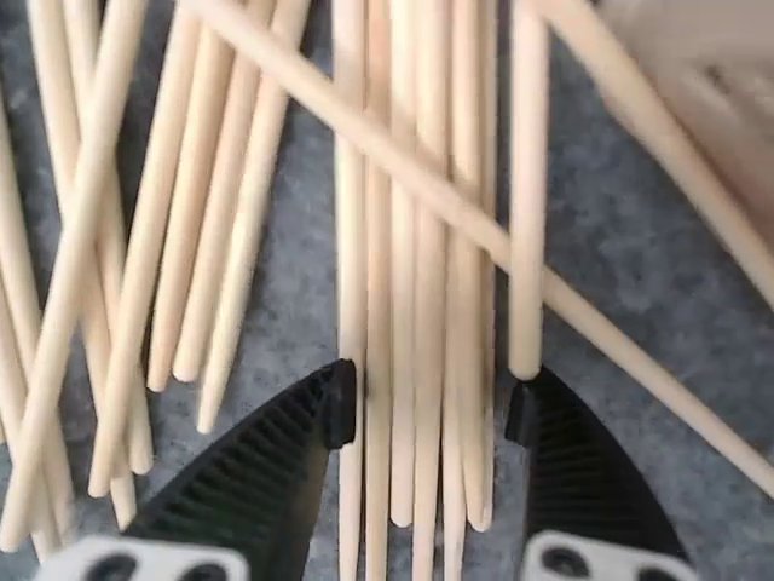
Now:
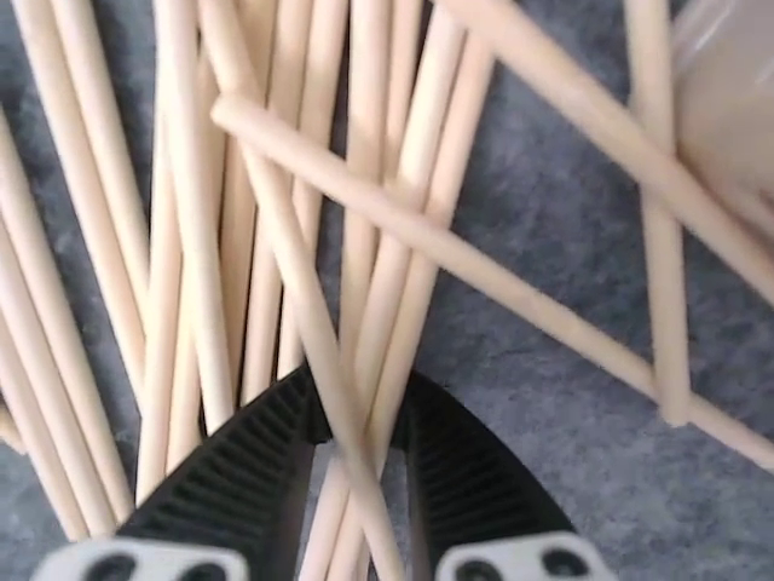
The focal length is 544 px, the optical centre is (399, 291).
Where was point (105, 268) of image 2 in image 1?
[56, 138]
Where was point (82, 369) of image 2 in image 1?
[19, 254]
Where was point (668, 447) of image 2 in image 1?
[608, 401]
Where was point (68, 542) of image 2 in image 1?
out of view
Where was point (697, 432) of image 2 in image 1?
[637, 387]
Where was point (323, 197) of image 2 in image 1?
[287, 94]
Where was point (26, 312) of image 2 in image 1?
out of view
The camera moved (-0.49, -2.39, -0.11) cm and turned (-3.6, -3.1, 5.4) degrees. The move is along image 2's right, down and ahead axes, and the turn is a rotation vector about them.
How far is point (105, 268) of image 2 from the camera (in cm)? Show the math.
In image 1: (56, 138)
Lens distortion: small
Corrected for the turn = (56, 138) rotated by (3.6, 3.1, -5.4) degrees = (76, 138)
Disparity in y = 138 - 268 = -130 px
Pixels from centre = 138 - 291 = -153 px
Depth = (focal length * move down - pixels from centre * move ahead) / disparity = (544 * (-2.39) - (-153) * (-0.11)) / (-130) = (-1300.16 - 16.83) / (-130) = -1316.99 / (-130) = 10.1 cm
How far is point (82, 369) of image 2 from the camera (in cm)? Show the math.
In image 1: (19, 254)
Lens distortion: small
Corrected for the turn = (19, 254) rotated by (3.6, 3.1, -5.4) degrees = (56, 255)
Disparity in y = 255 - 369 = -114 px
Pixels from centre = 255 - 291 = -36 px
Depth = (focal length * move down - pixels from centre * move ahead) / disparity = (544 * (-2.39) - (-36) * (-0.11)) / (-114) = (-1300.16 - 3.96) / (-114) = -1304.12 / (-114) = 11.4 cm
